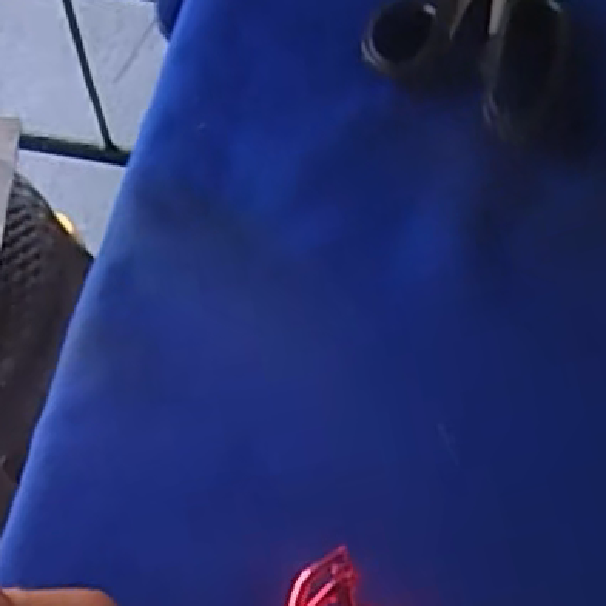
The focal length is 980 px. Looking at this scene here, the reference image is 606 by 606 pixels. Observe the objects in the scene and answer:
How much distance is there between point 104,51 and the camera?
60.96 inches

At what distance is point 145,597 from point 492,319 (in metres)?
0.18

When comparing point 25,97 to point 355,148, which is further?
point 25,97

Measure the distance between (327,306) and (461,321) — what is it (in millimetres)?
57

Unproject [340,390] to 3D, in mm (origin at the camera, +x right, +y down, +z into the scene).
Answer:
(15, 36, 402)

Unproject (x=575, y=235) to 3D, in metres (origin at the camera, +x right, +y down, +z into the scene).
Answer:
(0.117, -0.029, 0.417)

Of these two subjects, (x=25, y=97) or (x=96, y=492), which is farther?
(x=25, y=97)

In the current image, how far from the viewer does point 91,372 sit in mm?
398

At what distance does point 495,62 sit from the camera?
0.45 metres

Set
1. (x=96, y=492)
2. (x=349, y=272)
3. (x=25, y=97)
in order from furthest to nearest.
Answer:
(x=25, y=97)
(x=349, y=272)
(x=96, y=492)

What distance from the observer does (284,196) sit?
1.418 ft

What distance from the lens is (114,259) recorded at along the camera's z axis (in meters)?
0.42

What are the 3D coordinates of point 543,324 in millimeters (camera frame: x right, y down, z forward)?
(100, 9, 406)

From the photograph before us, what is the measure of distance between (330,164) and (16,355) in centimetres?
45.9

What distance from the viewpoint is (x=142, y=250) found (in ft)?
1.38

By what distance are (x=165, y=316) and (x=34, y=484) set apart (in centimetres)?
8.5

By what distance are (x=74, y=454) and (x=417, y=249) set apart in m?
0.17

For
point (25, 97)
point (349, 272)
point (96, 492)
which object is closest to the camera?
point (96, 492)

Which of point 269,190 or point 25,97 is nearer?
point 269,190

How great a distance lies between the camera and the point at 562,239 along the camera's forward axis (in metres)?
0.42

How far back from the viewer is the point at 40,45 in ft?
5.19

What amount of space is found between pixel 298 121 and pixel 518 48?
10.8 centimetres

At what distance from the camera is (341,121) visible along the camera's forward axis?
446mm
